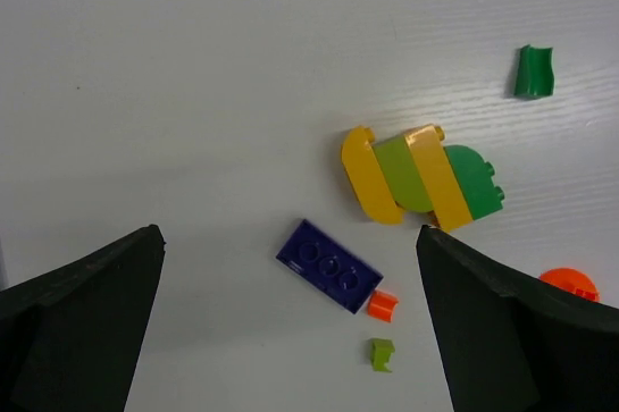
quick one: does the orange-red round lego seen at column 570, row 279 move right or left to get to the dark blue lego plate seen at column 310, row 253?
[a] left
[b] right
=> a
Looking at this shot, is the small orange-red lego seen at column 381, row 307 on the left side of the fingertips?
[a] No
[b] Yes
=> a
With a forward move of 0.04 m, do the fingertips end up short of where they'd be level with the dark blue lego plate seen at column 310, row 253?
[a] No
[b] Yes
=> b
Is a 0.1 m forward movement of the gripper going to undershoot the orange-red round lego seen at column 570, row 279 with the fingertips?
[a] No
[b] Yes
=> a
